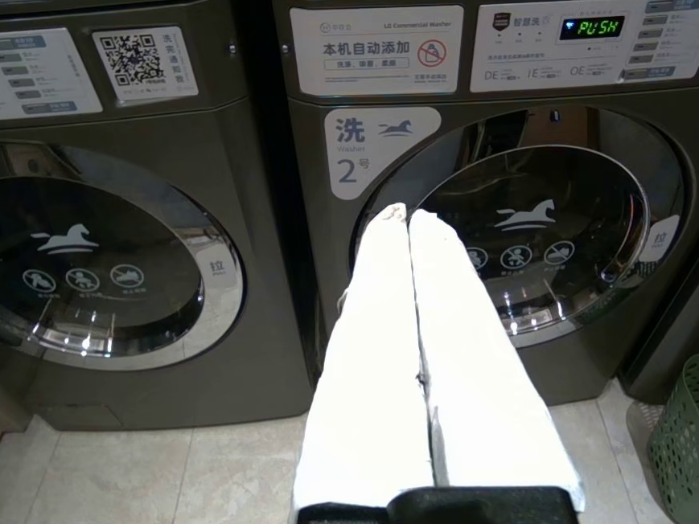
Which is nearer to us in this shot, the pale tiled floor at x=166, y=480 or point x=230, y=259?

point x=230, y=259

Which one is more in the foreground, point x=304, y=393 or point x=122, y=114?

point x=122, y=114

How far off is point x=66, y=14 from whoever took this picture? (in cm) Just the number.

58.2

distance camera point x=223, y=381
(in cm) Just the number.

117.4

